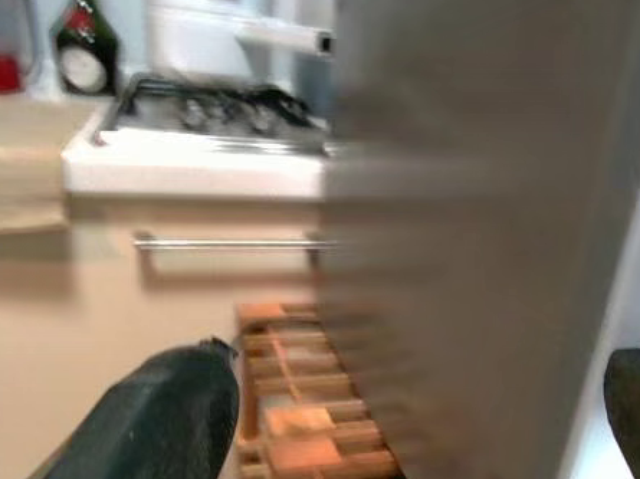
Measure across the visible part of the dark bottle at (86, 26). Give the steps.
Actual size ≈ 8.0 cm
Edge pixels: (53, 26), (110, 26)
Size in pixels = 110 − 53 = 57 px
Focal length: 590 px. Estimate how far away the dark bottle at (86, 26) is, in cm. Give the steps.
Depth = focal length × actual size / size in pixels = 590 × 8.0 / 57 = 82.8 cm
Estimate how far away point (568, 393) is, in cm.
26.9
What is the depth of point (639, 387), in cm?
8.9
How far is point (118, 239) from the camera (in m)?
0.59
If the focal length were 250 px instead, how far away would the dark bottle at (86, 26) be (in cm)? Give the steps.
Depth = focal length × actual size / size in pixels = 250 × 8.0 / 57 = 35.1 cm
